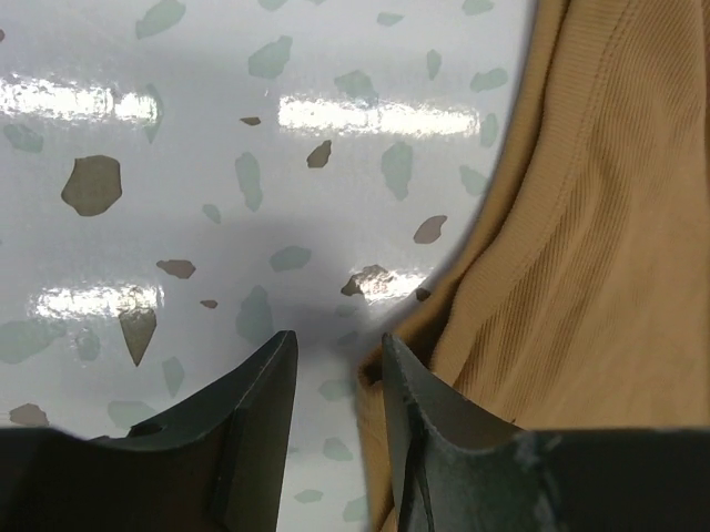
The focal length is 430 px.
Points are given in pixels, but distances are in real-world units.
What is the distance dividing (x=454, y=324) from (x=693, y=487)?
0.137m

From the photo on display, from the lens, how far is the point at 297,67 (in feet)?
0.425

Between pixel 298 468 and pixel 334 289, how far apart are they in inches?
3.05

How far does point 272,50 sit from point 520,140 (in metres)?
0.090

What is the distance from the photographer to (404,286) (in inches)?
6.38

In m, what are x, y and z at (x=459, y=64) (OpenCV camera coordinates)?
(0.032, -0.068, 0.142)

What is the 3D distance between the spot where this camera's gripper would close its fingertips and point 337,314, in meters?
0.013

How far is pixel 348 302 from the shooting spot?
0.517ft

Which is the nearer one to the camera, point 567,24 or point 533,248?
point 567,24

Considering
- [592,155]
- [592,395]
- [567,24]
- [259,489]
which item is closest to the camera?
[259,489]

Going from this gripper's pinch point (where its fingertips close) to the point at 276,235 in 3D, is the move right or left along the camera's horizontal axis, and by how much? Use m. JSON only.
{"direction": "left", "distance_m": 0.020}

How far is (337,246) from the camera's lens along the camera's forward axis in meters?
0.150

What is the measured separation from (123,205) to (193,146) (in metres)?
0.027

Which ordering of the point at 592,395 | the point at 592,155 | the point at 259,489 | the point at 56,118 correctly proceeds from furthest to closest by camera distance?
1. the point at 592,395
2. the point at 592,155
3. the point at 56,118
4. the point at 259,489

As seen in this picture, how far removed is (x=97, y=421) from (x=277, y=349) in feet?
0.250

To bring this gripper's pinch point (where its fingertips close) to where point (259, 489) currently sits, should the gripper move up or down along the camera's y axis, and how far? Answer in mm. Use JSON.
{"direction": "down", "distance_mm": 22}

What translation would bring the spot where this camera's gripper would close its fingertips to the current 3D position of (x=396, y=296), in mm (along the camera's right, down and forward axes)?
(21, -14, 14)

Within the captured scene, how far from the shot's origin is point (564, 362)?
192mm

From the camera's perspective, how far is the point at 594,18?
0.146m

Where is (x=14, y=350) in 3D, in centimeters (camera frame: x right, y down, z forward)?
(-10.7, 2.5, 13.2)

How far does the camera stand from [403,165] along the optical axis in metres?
0.148

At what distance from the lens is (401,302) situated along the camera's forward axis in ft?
0.537

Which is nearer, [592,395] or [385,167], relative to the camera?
[385,167]

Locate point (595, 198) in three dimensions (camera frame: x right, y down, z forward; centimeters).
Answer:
(9.3, -2.8, 17.0)

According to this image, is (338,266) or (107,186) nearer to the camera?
(107,186)

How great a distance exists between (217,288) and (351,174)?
2.29 inches

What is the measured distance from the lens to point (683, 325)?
0.206 meters
